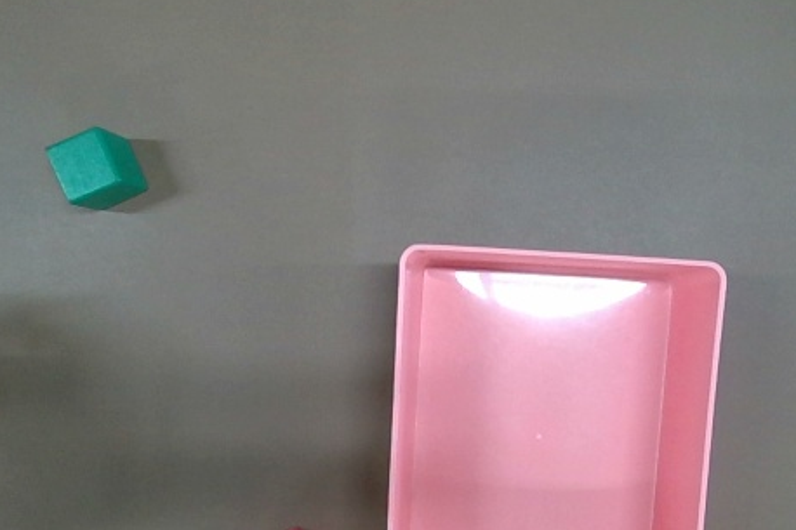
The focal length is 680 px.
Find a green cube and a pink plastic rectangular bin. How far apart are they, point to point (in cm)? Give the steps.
Green cube: pixel (94, 164), depth ≈ 54.3 cm
Pink plastic rectangular bin: pixel (553, 381), depth ≈ 59.5 cm
Difference in the image plane ≈ 42.0 cm
Depth difference = 59.5 − 54.3 = 5.2 cm
Distance = √(difference in the image plane² + depth difference²) = √(42.0² + 5.2²) = 42.3 cm
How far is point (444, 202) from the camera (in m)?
0.587
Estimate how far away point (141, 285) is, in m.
0.600
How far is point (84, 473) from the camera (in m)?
0.617
